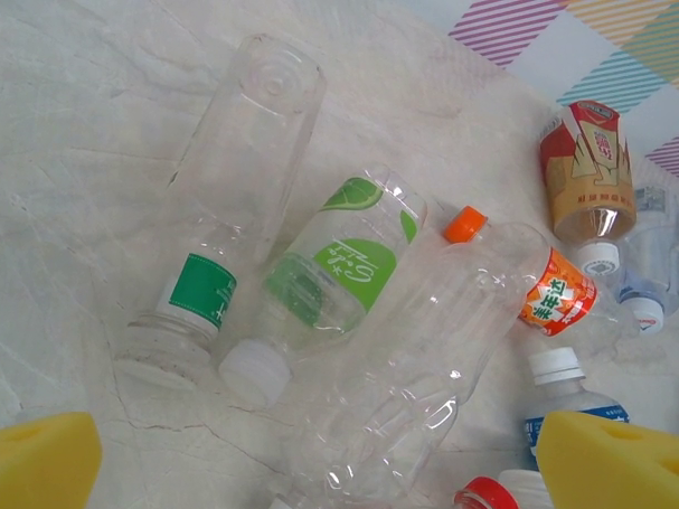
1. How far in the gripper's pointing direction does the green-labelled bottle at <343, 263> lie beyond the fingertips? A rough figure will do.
14 cm
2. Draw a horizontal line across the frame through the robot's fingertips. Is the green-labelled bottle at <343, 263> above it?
yes
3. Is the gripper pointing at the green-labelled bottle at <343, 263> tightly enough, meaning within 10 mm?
no
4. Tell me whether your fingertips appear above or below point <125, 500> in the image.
above
